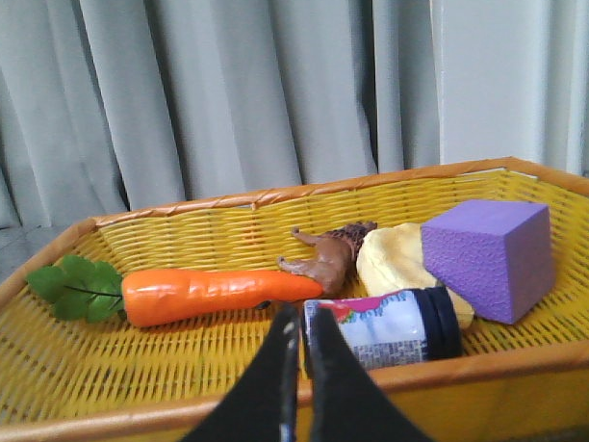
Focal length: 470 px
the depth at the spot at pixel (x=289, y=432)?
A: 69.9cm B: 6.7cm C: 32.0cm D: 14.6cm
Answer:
B: 6.7cm
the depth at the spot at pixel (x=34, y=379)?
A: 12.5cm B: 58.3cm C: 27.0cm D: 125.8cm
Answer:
C: 27.0cm
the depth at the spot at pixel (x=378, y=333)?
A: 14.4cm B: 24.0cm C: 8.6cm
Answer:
B: 24.0cm
